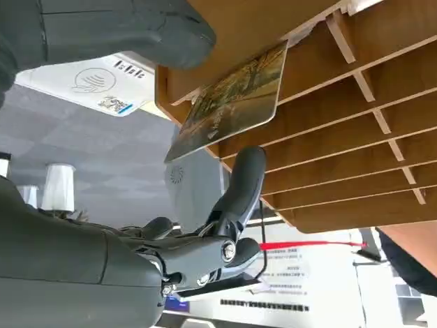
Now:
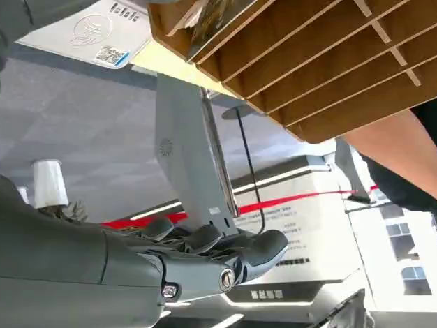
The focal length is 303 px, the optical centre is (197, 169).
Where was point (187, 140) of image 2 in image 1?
[199, 171]
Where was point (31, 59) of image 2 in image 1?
hidden
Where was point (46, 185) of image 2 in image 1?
[56, 189]
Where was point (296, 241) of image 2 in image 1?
[297, 286]
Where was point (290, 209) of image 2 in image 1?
[296, 251]
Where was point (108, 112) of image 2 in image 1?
[128, 128]
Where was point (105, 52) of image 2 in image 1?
[107, 101]
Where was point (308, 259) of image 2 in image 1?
[307, 308]
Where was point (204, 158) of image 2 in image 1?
[213, 191]
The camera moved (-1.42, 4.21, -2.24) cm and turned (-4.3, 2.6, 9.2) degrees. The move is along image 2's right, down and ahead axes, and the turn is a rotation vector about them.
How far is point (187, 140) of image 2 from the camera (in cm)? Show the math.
Same point in image 1: (199, 171)
Lens distortion: small
Without the rotation = (199, 171) rotated by (4.3, -2.6, -9.2) degrees = (184, 149)
Disparity in y = 149 - 140 = 9 px, too small to triangulate
Depth by eye: about 142.6 cm
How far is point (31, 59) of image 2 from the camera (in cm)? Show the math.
Same point in image 1: hidden, so can't triangulate
Depth by eye: about 134.2 cm
